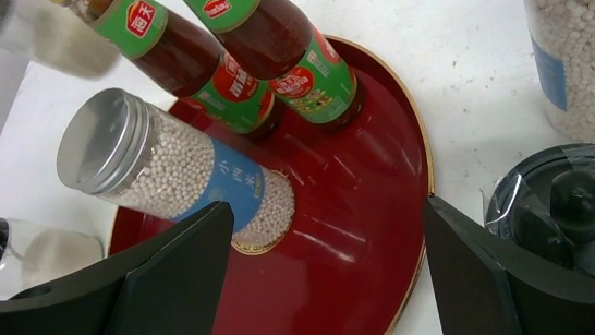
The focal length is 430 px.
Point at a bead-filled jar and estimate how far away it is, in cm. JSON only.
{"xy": [126, 154], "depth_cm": 21.0}
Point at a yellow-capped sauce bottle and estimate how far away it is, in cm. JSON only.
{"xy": [259, 26], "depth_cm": 24.0}
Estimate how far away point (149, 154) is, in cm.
21.9
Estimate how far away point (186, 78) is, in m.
0.295
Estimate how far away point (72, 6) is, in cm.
24.1
